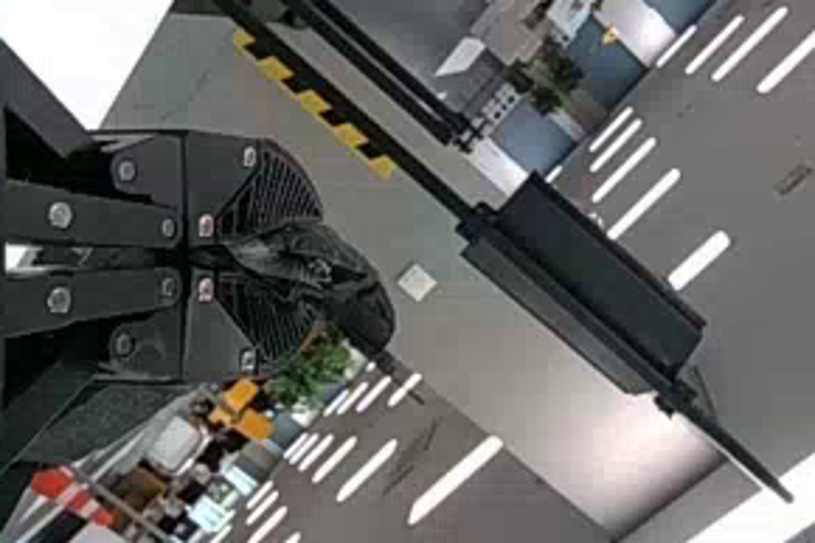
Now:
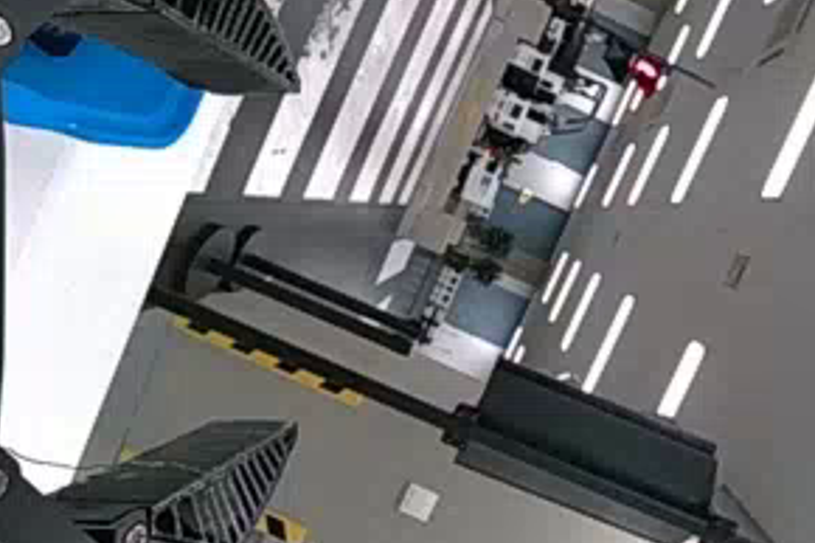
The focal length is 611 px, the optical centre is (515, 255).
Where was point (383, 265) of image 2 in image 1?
[447, 59]
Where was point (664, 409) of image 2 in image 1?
[672, 279]
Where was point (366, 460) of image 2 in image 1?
[381, 230]
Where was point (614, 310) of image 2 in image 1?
[656, 179]
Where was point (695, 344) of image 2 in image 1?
[722, 235]
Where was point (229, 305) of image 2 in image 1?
[290, 37]
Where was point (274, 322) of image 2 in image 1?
[331, 70]
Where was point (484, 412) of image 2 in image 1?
[503, 217]
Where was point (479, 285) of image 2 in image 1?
[534, 112]
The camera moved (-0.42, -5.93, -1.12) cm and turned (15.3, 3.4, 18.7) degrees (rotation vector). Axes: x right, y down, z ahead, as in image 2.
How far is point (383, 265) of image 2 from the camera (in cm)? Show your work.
In image 1: (447, 59)
Lens distortion: small
With the camera's turn undone = (447, 59) rotated by (-15.3, -3.4, -18.7) degrees = (382, 261)
Parallax in y = 261 − 265 = -4 px, too small to triangulate
Depth ≈ 603.9 cm
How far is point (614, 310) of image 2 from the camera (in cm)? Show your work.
In image 1: (656, 179)
Lens distortion: small
With the camera's turn undone = (656, 179) rotated by (-15.3, -3.4, -18.7) degrees = (613, 305)
Parallax in y = 305 − 310 = -5 px, too small to triangulate
Depth ≈ 670.8 cm
